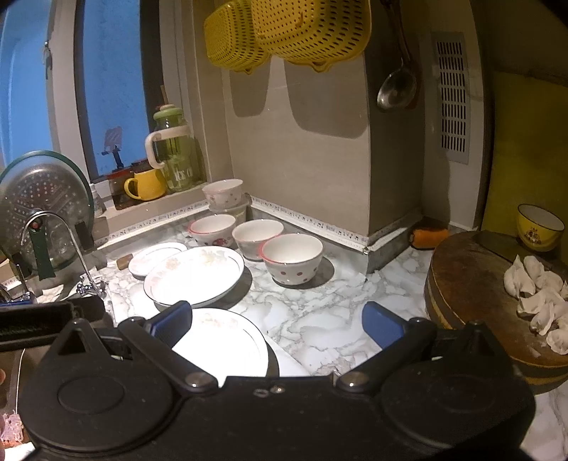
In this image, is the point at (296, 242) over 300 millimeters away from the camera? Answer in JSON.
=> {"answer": true}
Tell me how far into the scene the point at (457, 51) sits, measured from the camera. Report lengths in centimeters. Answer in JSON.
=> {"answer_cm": 35}
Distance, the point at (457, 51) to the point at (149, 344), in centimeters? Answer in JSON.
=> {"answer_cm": 66}
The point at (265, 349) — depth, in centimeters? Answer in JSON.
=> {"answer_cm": 31}
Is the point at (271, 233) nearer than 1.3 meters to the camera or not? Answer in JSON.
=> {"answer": true}
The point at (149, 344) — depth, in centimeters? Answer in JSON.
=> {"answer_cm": 7}
